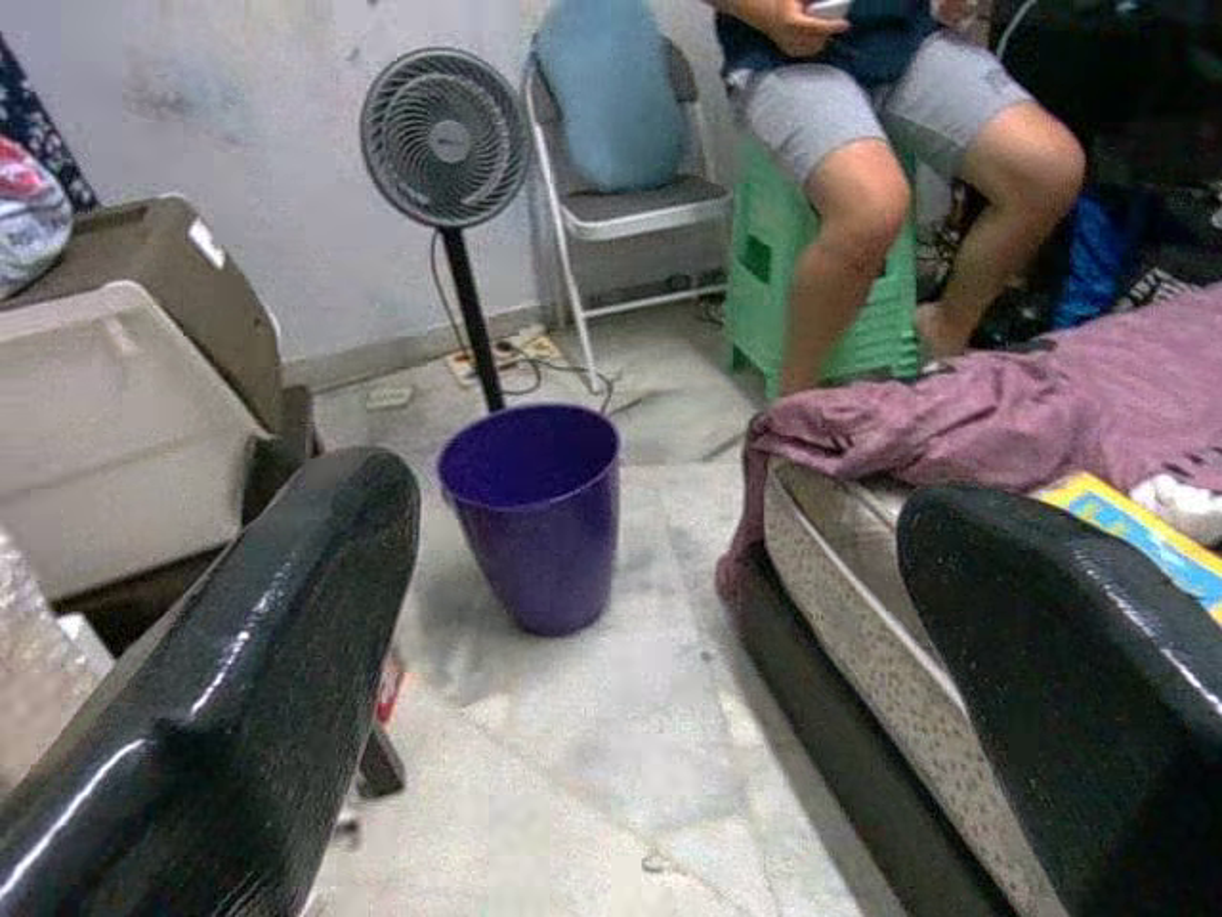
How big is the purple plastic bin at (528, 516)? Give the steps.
Real span: about 33.0 cm
Edge pixels: (528, 407), (528, 629)
Span in the image = 629 - 407 = 222 px
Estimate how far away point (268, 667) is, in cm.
6.0
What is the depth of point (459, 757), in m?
1.008
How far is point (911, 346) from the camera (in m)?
1.490
